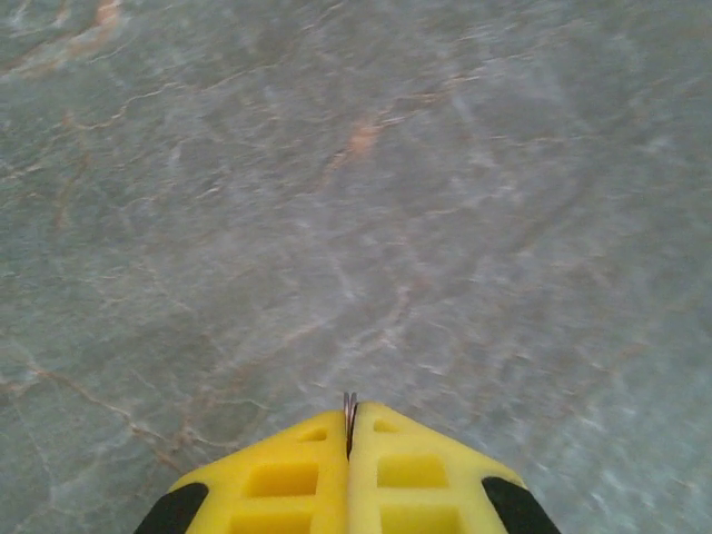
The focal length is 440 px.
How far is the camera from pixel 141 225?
0.16m

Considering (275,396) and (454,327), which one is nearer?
(275,396)

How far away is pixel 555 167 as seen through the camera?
0.795 feet

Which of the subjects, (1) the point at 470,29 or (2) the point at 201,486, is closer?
(2) the point at 201,486

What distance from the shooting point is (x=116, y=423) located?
0.15 metres

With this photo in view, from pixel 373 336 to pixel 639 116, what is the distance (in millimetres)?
232

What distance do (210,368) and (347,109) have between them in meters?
0.13

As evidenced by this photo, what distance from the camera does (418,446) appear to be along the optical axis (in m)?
0.07

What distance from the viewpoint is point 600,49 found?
273mm

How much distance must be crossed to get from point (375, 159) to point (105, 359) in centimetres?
13.7

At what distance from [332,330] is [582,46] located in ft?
0.78

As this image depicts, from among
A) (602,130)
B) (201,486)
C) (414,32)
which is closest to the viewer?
(201,486)

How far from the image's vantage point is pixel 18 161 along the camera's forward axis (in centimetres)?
15.2

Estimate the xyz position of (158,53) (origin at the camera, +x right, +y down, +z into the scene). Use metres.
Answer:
(-0.078, -0.087, 0.176)

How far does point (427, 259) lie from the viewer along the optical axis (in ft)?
0.67

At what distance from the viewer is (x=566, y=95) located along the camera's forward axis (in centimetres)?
25.5

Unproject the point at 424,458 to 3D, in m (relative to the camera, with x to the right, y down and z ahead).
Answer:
(0.012, 0.031, 0.070)
